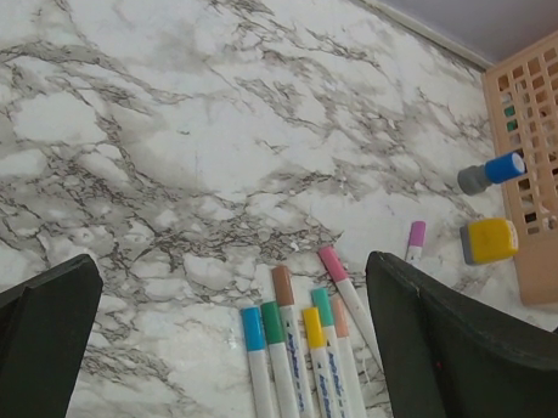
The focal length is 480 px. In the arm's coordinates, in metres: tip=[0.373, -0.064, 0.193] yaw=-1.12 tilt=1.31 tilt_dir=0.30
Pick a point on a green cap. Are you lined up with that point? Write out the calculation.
Green cap: pixel (270, 312)
Spot straight below the gripper: (91, 331)
Offset right in the picture ~ 0.125 m
Offset up in the picture ~ 0.021 m
Picture right, in the arm's axes = (cos(yaw), sin(yaw)) = (cos(-1.12), sin(-1.12)) = (0.436, -0.900)
Picture up, in the arm's axes = (-sin(yaw), cos(yaw)) = (0.900, 0.436)
Move = offset right * picture right + offset up * picture up = 0.125 * (0.436, -0.900) + 0.021 * (0.900, 0.436) = (0.073, -0.103) m
Target = tip + move = (0.373, -0.064) + (0.073, -0.103) = (0.446, -0.167) m
Distance to move = sqrt(0.073**2 + (-0.103)**2) = 0.126 m
Lined up (within 0.02 m)? 0.126 >= 0.02, so no
